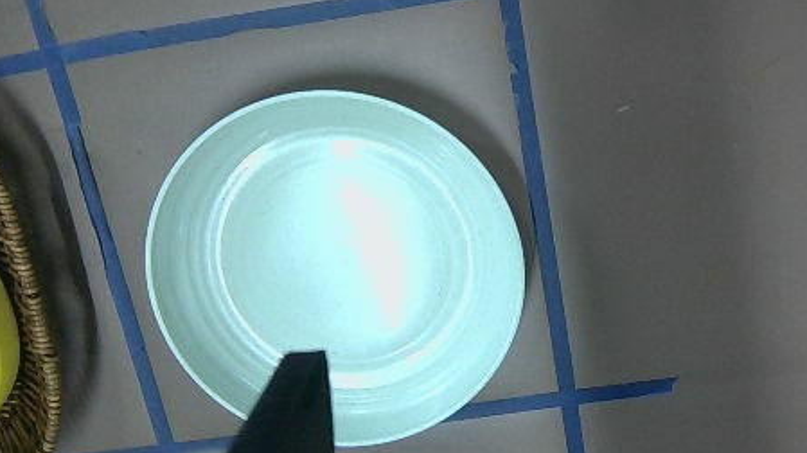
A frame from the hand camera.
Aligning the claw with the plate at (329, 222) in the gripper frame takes 12 cm left and 5 cm down.
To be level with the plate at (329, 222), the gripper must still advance 28 cm.
